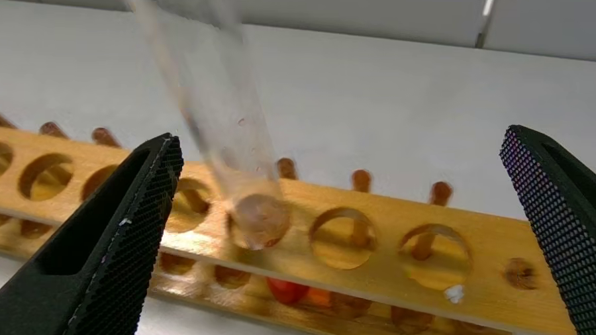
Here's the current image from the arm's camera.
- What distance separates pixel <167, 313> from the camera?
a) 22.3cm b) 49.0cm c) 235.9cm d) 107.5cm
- a
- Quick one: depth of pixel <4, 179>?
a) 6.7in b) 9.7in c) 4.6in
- a
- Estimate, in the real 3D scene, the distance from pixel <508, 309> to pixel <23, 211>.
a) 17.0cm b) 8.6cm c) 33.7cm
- a
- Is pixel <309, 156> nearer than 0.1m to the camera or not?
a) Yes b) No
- b
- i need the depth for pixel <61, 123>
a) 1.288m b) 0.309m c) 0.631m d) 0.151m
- b
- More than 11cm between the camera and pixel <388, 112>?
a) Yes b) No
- a
